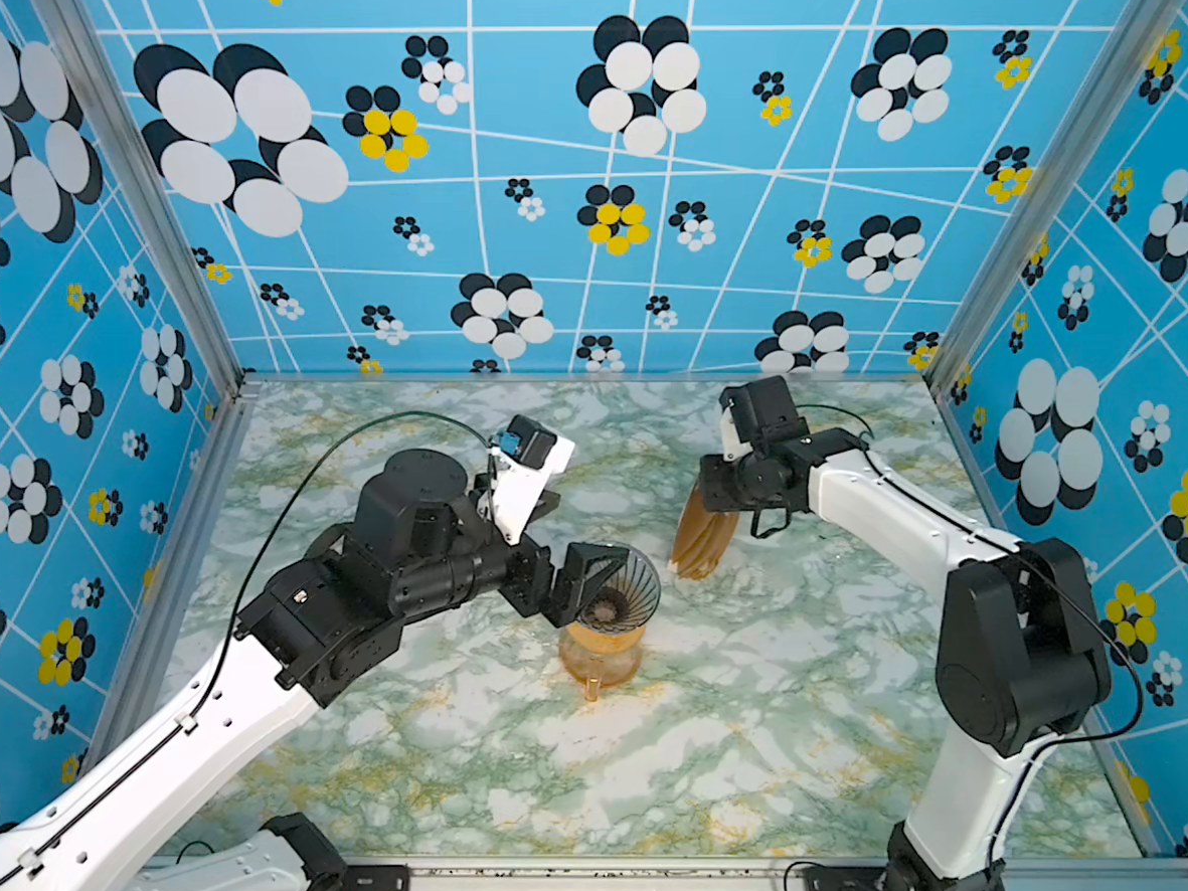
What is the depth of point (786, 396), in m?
0.763
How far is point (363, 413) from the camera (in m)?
1.190
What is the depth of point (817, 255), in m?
1.098
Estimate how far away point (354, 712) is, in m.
0.886
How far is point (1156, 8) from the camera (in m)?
0.797
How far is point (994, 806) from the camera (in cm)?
56.9
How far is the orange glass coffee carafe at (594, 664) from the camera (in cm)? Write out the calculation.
Edges: (558, 654), (629, 674)
True span ≈ 9.1 cm
Span in pixels = sqrt((629 - 558)^2 + (674 - 654)^2) = 74 px
Focal length ≈ 740 px
Depth = focal length * true span / span in pixels = 740 * 9.1 / 74 = 91.0 cm
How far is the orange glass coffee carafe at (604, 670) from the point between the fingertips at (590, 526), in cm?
32.5
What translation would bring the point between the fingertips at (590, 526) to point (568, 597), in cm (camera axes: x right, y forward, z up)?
-2.3, -9.1, -4.4
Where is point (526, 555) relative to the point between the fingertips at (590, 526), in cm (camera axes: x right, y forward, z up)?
-5.5, -9.1, -1.2
